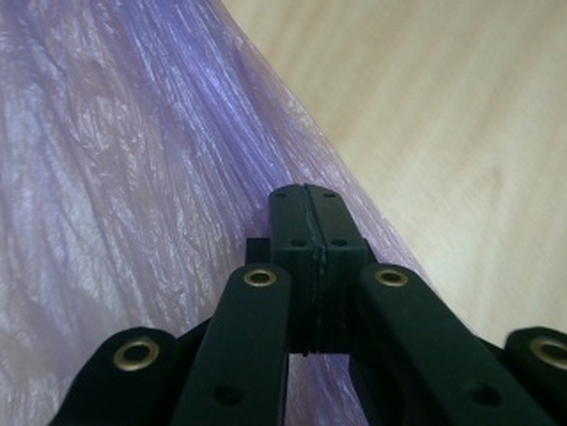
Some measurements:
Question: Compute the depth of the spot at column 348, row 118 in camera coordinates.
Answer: approx. 14 centimetres

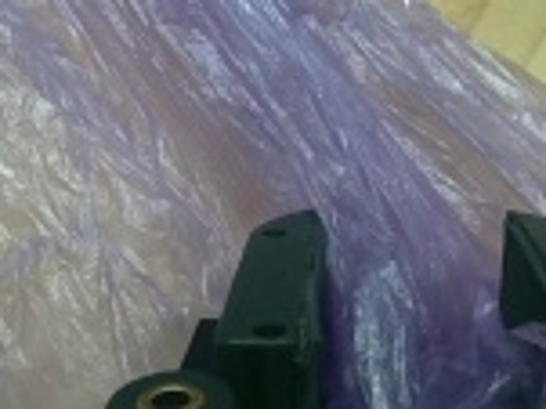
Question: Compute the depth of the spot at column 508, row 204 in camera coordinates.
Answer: approx. 12 centimetres

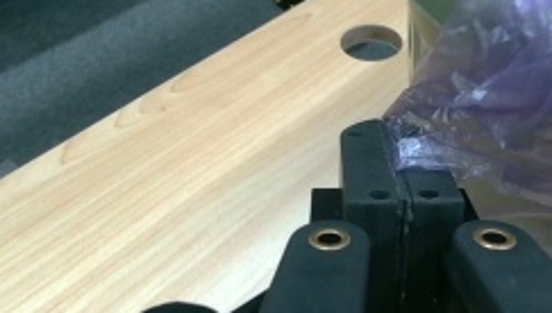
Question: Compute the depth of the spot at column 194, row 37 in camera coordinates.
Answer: approx. 157 centimetres

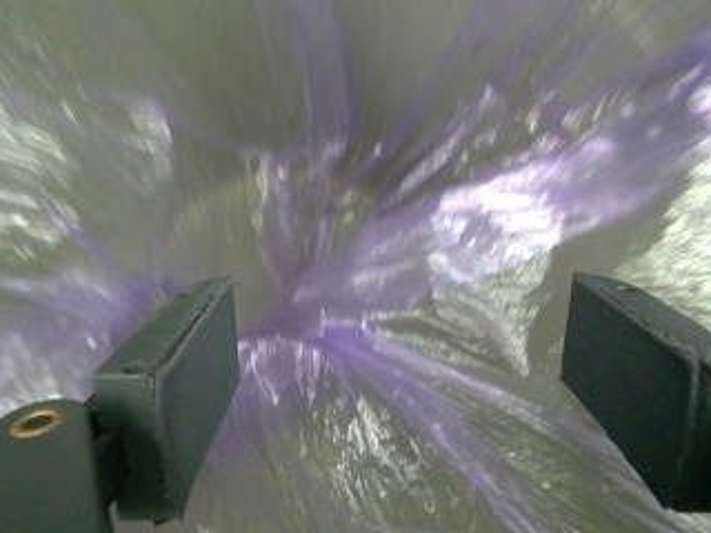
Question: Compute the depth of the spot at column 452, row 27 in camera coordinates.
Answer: approx. 14 centimetres

